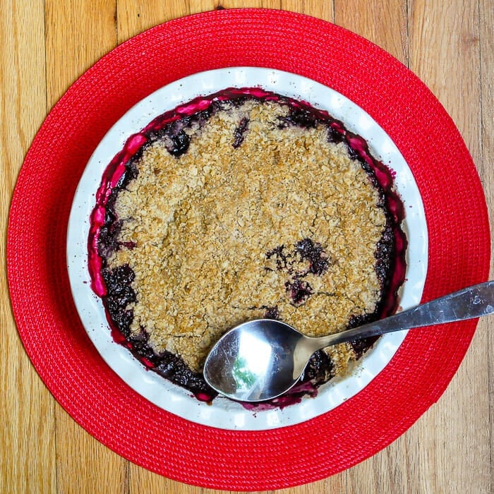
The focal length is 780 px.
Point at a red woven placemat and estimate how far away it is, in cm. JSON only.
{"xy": [49, 249], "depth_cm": 62.1}
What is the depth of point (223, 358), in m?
0.591
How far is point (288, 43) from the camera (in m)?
0.628
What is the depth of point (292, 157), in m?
0.589
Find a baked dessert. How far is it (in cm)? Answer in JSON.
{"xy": [243, 232], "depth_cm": 59.0}
